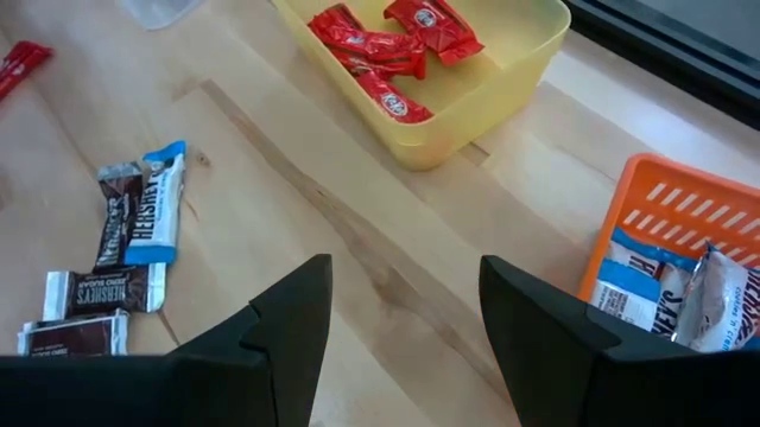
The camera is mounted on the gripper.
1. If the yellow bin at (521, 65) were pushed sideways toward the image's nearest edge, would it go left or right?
right
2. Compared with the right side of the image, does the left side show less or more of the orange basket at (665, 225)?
less
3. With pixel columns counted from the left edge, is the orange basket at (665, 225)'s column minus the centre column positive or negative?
positive
